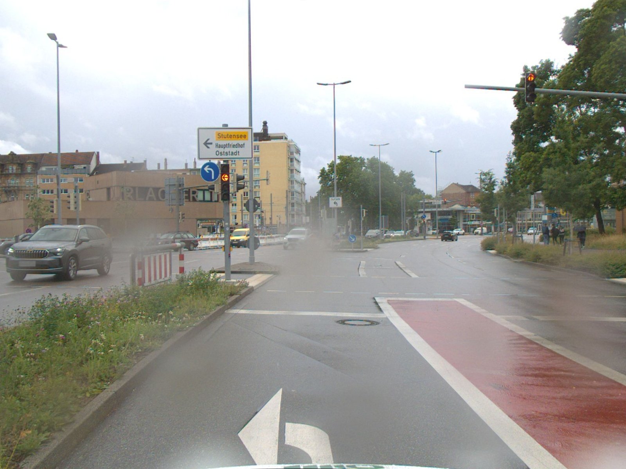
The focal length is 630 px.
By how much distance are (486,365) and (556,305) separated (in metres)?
6.92

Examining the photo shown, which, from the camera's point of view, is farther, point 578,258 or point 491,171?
point 491,171

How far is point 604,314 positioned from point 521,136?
50.8m

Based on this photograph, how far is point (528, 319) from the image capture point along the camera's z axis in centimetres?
1117

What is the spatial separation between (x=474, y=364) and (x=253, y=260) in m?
20.3

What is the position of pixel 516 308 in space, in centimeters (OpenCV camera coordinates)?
(413, 143, 1294)

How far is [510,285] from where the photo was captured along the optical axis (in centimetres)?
1870

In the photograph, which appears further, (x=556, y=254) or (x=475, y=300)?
(x=556, y=254)

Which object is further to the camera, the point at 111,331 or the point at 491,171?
the point at 491,171

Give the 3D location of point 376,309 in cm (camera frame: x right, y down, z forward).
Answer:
(128, 145, 1283)

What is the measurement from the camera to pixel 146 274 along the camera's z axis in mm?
12620

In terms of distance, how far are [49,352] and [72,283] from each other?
1247 centimetres

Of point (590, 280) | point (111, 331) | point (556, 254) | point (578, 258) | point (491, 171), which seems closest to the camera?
point (111, 331)

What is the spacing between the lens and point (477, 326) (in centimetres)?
1049

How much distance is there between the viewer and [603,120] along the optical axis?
48386 millimetres

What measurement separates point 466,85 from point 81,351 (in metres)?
15.1

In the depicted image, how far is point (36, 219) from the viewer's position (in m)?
53.0

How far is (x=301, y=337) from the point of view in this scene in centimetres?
897

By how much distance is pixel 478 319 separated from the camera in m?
11.4

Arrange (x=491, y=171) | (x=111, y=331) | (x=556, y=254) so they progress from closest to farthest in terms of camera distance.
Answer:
(x=111, y=331), (x=556, y=254), (x=491, y=171)

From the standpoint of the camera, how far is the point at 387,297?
1496 centimetres

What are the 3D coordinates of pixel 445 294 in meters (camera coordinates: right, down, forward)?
(3.33, 1.42, 15.93)

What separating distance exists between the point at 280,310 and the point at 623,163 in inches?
1667
